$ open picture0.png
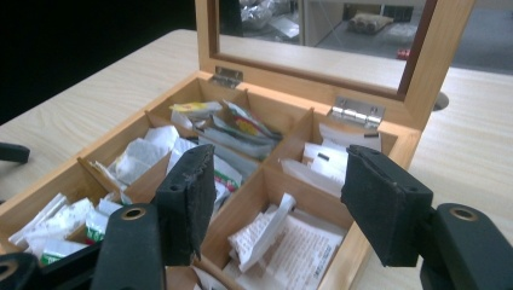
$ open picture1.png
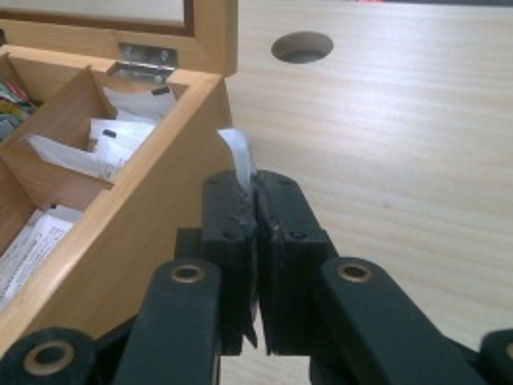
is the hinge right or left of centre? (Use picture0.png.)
right
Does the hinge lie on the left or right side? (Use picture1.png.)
left
